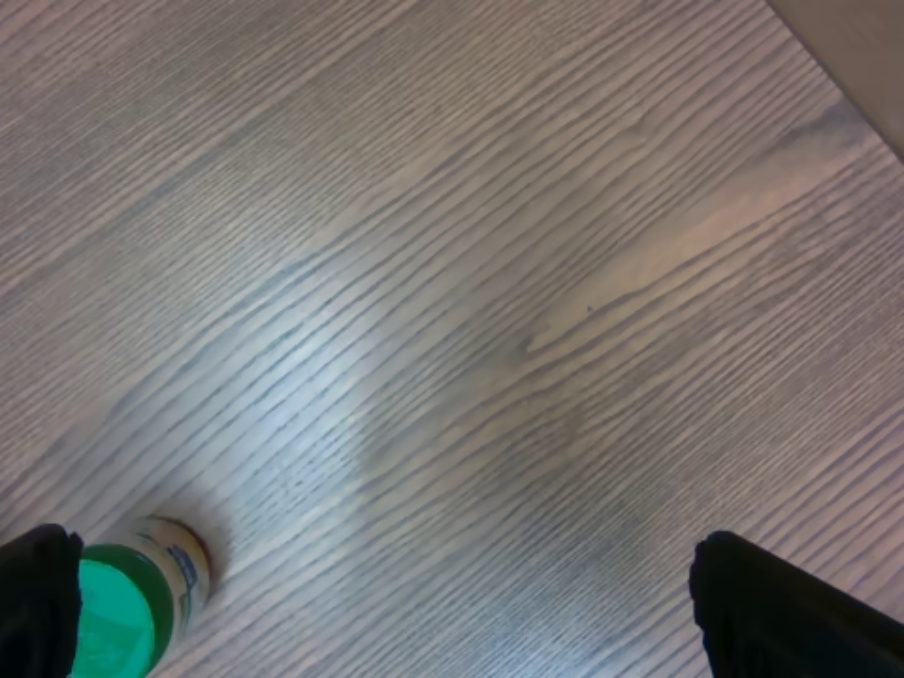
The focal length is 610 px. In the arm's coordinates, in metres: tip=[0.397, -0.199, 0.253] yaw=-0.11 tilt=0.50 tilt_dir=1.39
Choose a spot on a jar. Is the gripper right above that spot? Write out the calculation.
Jar: pixel (127, 601)
Going straight down, the gripper lands at: (386, 429)
Error right in the picture ≈ -0.112 m
Error up in the picture ≈ -0.069 m
Picture right, in the arm's axes = (cos(yaw), sin(yaw)) = (cos(-0.11), sin(-0.11)) = (0.994, -0.110)
Picture up, in the arm's axes = (-sin(yaw), cos(yaw)) = (0.110, 0.994)
Move = error right × picture right + error up × picture up = -0.112 × (0.994, -0.110) + (-0.069) × (0.110, 0.994) = (-0.119, -0.056) m
Goal = tip + move = (0.397, -0.199) + (-0.119, -0.056) = (0.278, -0.255) m
Length of the move = √((-0.119)² + (-0.056)²) = 0.132 m
Lined up (within 0.02 m)? 0.132 ≥ 0.02, so no
